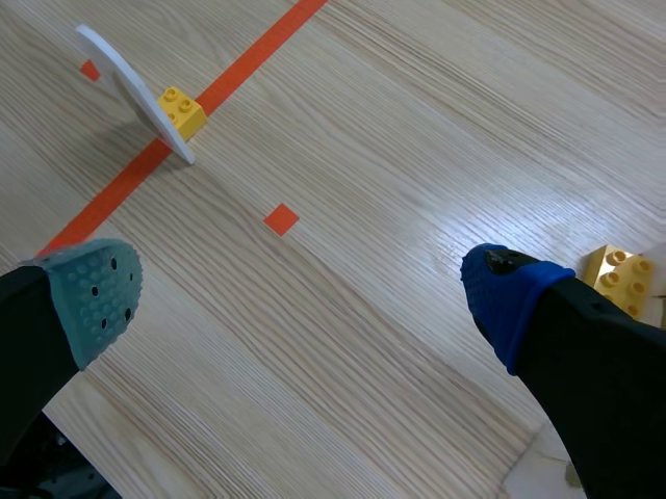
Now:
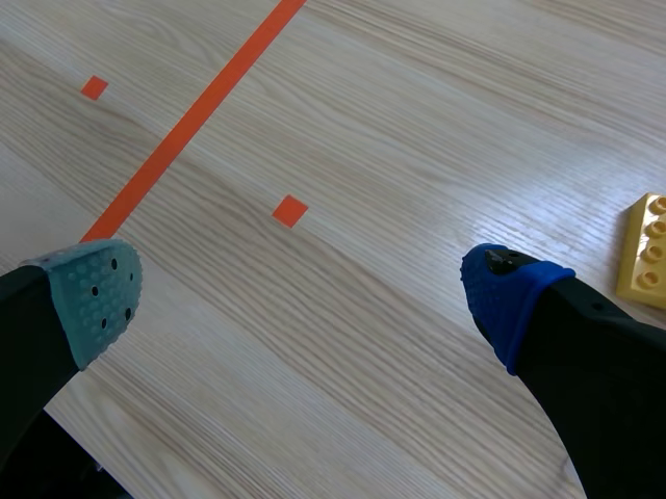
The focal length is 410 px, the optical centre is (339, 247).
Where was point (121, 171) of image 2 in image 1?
[115, 157]
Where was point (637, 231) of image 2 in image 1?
[593, 277]
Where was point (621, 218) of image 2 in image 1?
[581, 263]
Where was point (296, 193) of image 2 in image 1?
[288, 203]
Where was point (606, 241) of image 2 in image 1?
hidden
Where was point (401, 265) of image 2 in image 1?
[380, 284]
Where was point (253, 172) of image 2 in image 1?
[249, 176]
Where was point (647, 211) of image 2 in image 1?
[605, 261]
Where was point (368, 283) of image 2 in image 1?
[349, 297]
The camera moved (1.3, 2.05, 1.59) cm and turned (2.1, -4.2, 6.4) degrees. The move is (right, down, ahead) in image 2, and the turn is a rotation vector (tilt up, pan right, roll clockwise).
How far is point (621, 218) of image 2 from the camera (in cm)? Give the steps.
Same point in image 1: (581, 263)
Lens distortion: small
Corrected for the turn = (581, 263) rotated by (-2.1, 4.2, -6.4) degrees = (625, 249)
Parallax in y = 249 - 218 = 31 px
Pixels from centre = 249 - 247 = 2 px
Depth = (focal length * move down - pixels from centre * move ahead) / parallax = (410 * 2.05 - 2 * 1.59) / 31 = (840.5 - 3.18) / 31 = 837.32 / 31 = 27.0 cm
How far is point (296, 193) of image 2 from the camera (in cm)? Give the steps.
Same point in image 1: (288, 203)
Lens distortion: small
Corrected for the turn = (288, 203) rotated by (-2.1, 4.2, -6.4) degrees = (315, 223)
Parallax in y = 223 - 193 = 30 px
Pixels from centre = 223 - 247 = -24 px
Depth = (focal length * move down - pixels from centre * move ahead) / parallax = (410 * 2.05 - (-24) * 1.59) / 30 = (840.5 - (-38.16)) / 30 = 878.66 / 30 = 29.3 cm
